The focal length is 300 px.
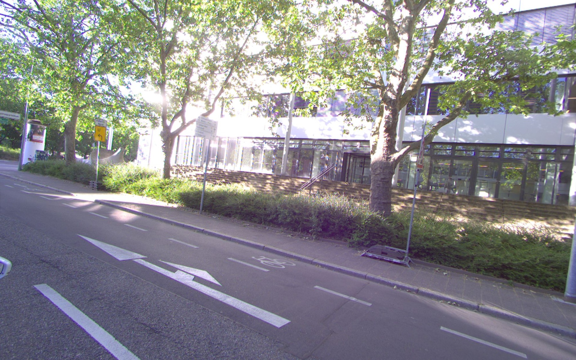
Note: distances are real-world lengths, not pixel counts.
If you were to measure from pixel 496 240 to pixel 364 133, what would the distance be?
14966 millimetres

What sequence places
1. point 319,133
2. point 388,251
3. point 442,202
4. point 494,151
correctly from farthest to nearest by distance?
point 319,133, point 494,151, point 442,202, point 388,251

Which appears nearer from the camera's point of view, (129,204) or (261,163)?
(129,204)

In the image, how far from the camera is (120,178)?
14.7 metres

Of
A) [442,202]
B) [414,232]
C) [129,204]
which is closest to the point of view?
[414,232]

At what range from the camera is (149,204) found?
484 inches

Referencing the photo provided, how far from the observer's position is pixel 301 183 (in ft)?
61.3

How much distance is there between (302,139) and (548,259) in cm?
1939

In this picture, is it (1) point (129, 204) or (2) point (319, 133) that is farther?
(2) point (319, 133)

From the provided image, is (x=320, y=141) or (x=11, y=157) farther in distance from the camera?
(x=11, y=157)

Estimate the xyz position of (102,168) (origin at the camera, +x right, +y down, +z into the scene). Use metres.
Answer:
(-10.10, -1.00, 15.99)

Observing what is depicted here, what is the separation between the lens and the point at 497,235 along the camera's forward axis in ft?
25.9

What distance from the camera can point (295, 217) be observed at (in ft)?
30.7

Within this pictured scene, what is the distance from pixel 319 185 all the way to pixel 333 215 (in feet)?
30.8

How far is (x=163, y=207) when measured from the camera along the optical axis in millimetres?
11996

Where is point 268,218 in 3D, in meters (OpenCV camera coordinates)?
(-0.70, 0.99, 9.93)

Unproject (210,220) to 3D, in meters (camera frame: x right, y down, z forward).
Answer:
(-2.72, 1.08, 10.23)

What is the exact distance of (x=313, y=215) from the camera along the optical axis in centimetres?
906

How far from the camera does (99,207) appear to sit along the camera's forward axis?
1064 cm

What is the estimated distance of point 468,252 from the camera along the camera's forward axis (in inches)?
280

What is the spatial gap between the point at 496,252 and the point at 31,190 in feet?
56.9

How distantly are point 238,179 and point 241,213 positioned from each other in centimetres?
1018

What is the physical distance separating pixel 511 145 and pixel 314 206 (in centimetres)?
1474
